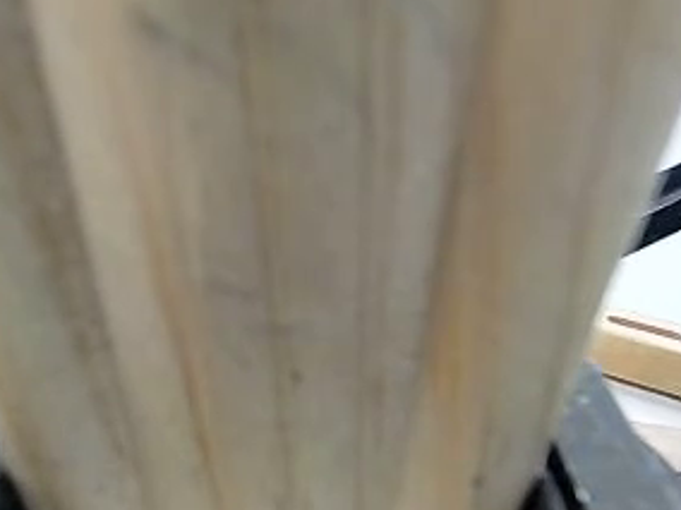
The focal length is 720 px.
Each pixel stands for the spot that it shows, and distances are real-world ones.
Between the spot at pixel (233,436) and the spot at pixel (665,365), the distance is 25 cm.
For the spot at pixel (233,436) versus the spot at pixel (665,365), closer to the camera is the spot at pixel (233,436).
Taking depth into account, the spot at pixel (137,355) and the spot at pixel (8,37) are 2 cm apart.
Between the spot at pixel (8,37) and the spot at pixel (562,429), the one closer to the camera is the spot at pixel (8,37).
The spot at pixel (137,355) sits 5 cm from the camera.
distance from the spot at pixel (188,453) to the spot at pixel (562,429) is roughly 3 cm
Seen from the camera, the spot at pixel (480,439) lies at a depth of 6 cm.
